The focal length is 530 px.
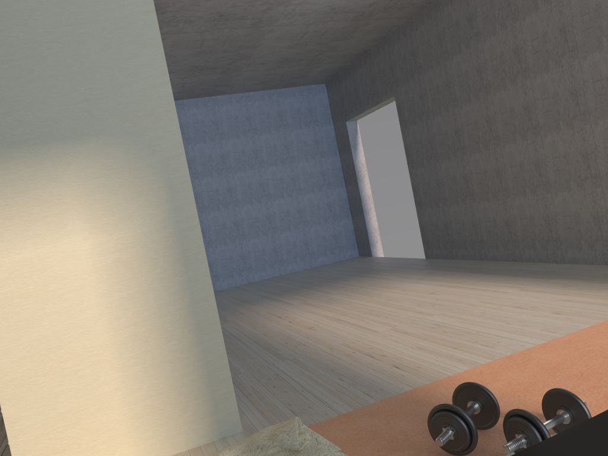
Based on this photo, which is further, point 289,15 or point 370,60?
point 370,60

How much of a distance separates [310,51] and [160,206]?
4710mm

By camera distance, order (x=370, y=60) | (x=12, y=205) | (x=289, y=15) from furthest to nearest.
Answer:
(x=370, y=60) > (x=289, y=15) > (x=12, y=205)

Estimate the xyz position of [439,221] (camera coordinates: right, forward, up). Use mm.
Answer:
(1583, 6143, 80)

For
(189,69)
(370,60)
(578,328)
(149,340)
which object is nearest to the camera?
(149,340)

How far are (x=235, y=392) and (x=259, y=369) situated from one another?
37 cm

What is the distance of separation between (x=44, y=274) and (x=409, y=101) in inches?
197

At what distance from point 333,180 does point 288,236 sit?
1.16m

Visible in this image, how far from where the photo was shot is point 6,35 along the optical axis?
2.06 m

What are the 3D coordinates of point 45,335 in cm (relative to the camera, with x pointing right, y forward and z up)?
(-102, 207, -42)

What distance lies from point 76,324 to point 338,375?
1364mm

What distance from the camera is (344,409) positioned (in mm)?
2341

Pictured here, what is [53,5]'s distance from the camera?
2.12m

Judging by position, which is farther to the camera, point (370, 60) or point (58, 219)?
point (370, 60)

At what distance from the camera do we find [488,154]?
203 inches

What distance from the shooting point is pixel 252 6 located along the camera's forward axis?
469 cm

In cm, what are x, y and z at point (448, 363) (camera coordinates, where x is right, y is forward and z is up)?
(73, 267, -68)

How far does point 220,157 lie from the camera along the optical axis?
25.1ft

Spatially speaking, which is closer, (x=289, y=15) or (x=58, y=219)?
(x=58, y=219)

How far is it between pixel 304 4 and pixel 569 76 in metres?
2.38

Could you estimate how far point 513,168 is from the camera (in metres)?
4.89

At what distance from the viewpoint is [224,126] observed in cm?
769

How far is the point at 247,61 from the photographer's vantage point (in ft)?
20.6
